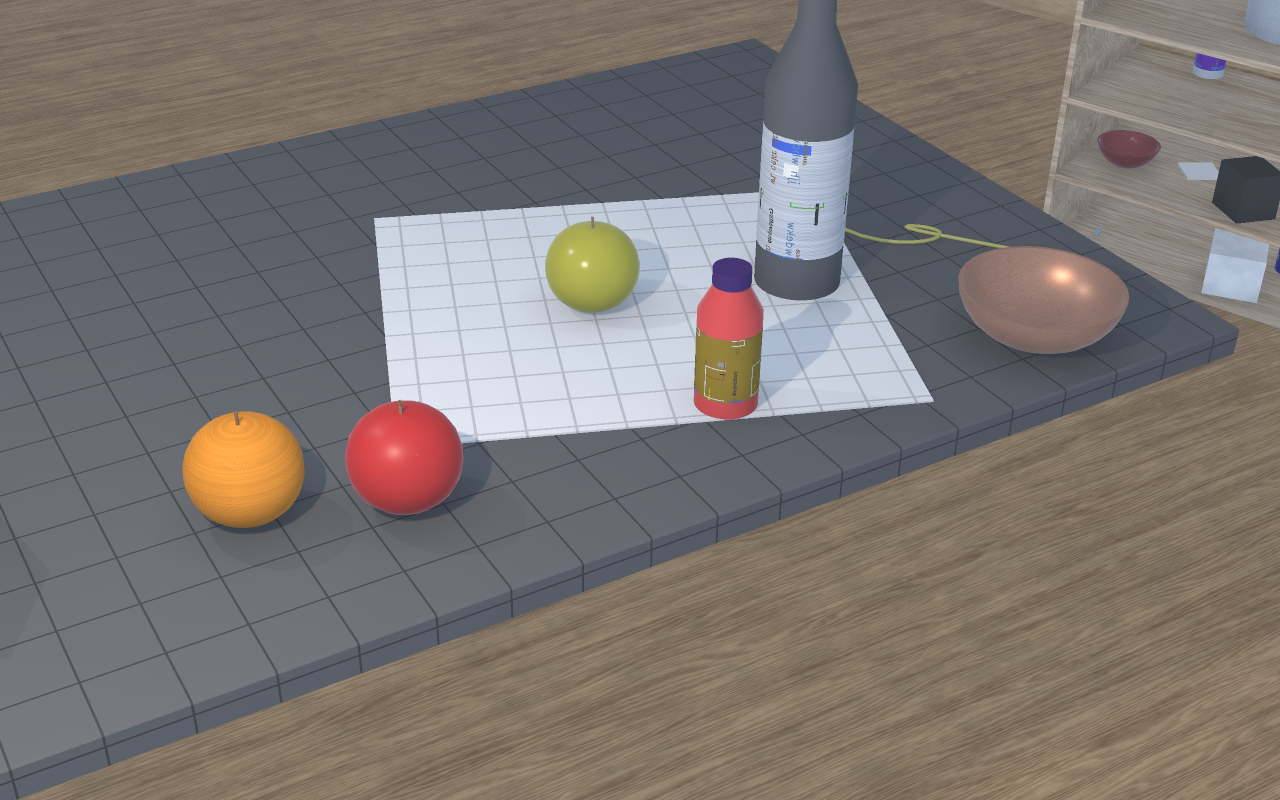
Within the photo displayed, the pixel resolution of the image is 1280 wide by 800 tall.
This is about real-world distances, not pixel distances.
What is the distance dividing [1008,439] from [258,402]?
1.490 metres

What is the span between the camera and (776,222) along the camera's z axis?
4.691 feet

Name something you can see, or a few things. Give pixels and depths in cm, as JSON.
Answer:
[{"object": "bowl", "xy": [1042, 298], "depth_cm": 145.6}]

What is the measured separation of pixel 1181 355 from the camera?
4.638 feet

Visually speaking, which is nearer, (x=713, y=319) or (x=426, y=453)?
(x=426, y=453)

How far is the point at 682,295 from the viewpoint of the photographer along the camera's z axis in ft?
4.811

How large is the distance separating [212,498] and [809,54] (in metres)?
0.585

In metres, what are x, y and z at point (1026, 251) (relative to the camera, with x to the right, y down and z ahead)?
(0.334, -0.128, 1.457)

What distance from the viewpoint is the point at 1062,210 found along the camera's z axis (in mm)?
3047

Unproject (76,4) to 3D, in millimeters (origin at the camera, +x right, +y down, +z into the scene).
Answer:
(-1327, -931, 3974)

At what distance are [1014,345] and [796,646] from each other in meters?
0.864

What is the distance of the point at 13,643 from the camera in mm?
1088

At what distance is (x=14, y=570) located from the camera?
3.770ft

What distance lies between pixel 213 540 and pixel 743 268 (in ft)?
1.416

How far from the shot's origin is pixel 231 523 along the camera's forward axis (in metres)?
1.165

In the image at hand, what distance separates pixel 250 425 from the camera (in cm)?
116.3

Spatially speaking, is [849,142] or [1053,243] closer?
[849,142]
